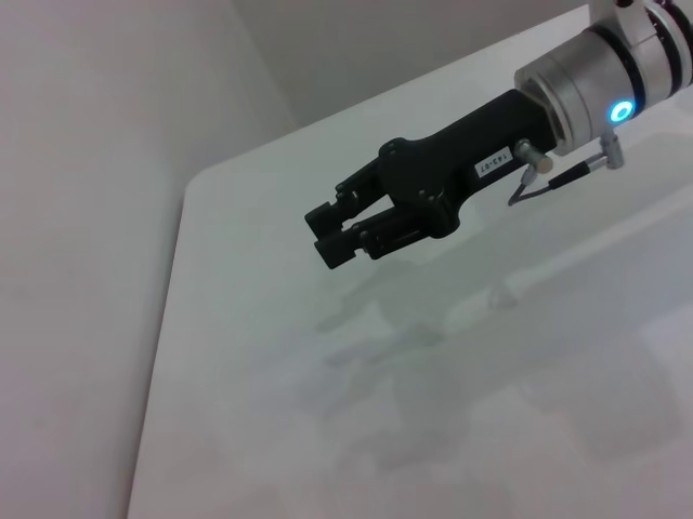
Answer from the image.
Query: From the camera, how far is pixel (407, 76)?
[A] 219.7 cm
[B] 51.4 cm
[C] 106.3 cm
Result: C
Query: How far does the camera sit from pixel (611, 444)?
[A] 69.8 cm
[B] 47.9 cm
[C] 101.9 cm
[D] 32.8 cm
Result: D
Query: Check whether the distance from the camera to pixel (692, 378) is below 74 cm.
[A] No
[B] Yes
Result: B
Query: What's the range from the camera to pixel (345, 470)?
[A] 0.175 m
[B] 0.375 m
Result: B
